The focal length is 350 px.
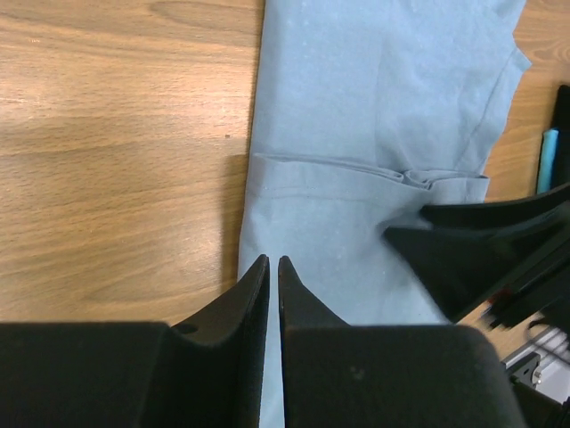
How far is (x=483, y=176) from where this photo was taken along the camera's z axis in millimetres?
342

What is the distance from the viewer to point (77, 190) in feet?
0.577

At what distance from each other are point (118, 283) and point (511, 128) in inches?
16.44

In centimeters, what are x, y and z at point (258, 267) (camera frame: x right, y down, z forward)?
(-1.0, 1.8, 12.6)

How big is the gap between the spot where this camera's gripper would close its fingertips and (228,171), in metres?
0.089

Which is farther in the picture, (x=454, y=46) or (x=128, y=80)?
(x=454, y=46)

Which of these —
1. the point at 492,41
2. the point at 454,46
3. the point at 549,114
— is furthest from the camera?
the point at 549,114

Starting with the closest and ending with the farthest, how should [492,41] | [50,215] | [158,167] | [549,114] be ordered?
[50,215] < [158,167] < [492,41] < [549,114]

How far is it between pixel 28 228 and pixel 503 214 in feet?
0.972

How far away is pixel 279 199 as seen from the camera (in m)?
0.227

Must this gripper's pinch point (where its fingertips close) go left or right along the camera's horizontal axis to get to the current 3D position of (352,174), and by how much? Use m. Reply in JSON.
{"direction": "right", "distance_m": 0.053}

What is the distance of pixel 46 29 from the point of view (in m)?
0.158

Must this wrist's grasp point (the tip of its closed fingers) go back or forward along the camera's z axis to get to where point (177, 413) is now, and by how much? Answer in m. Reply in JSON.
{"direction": "back", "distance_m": 0.112}

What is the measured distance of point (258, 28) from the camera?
0.693ft

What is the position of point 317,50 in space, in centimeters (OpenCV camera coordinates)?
(2.0, -11.2, 23.3)

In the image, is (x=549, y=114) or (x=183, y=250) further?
(x=549, y=114)

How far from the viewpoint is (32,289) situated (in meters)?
0.174

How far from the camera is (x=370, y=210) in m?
0.271

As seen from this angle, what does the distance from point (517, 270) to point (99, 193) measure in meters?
0.230

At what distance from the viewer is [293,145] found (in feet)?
0.763

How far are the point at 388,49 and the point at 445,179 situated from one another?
0.122m

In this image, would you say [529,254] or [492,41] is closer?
[529,254]

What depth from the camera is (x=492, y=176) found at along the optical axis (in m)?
0.382

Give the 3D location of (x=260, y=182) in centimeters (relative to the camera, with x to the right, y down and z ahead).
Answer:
(-1.7, -2.2, 21.6)

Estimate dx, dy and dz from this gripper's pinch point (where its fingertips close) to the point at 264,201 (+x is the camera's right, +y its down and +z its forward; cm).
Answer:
(-0.8, -2.9, 7.2)

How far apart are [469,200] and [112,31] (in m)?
0.318

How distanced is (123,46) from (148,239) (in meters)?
0.102
